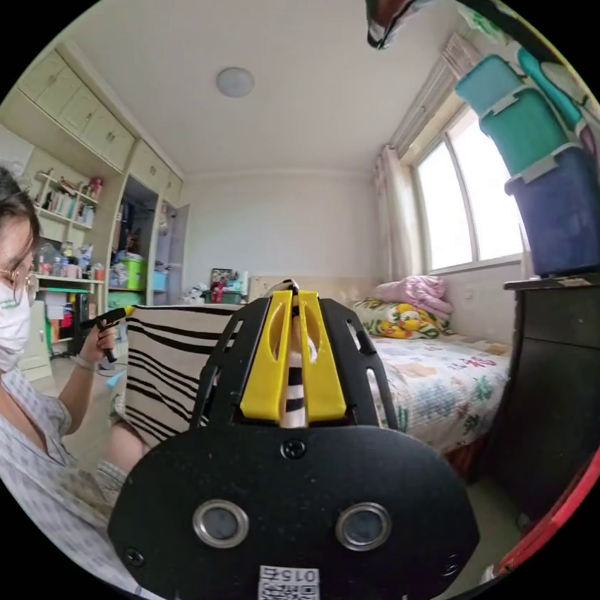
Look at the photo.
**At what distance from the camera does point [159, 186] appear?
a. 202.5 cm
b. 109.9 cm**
a. 202.5 cm

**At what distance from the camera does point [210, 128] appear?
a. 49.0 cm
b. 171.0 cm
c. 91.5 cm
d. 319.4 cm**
b. 171.0 cm

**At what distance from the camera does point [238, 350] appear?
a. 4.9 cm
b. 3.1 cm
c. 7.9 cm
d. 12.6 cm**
c. 7.9 cm

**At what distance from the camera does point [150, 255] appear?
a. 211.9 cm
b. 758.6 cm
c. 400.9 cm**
a. 211.9 cm

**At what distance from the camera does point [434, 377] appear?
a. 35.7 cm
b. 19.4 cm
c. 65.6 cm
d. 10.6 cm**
c. 65.6 cm

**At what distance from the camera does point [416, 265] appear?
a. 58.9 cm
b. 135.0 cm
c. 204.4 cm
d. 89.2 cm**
c. 204.4 cm

